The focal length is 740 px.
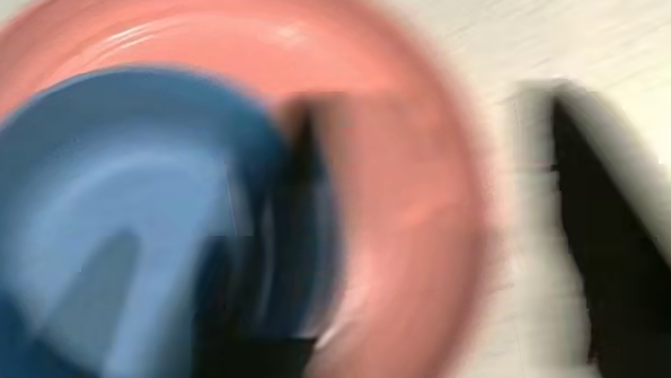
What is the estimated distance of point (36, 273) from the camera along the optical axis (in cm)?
25.4

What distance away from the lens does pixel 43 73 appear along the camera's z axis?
28.9 cm

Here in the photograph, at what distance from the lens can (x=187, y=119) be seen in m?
0.274

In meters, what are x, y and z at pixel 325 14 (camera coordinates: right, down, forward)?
(-0.004, -0.077, 0.319)

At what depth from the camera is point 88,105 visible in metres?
0.260

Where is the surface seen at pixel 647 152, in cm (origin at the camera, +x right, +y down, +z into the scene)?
(14.4, -1.7, 33.1)

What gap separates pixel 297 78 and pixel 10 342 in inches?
5.80

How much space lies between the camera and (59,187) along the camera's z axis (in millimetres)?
263

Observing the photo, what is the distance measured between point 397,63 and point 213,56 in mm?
78

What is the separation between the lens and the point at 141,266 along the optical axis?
26.1cm

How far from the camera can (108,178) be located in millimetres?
268

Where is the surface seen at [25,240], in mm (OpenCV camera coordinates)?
(-105, 17, 255)

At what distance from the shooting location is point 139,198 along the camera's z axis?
0.268 meters

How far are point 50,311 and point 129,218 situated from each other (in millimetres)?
40

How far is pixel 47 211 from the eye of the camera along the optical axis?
0.854 feet
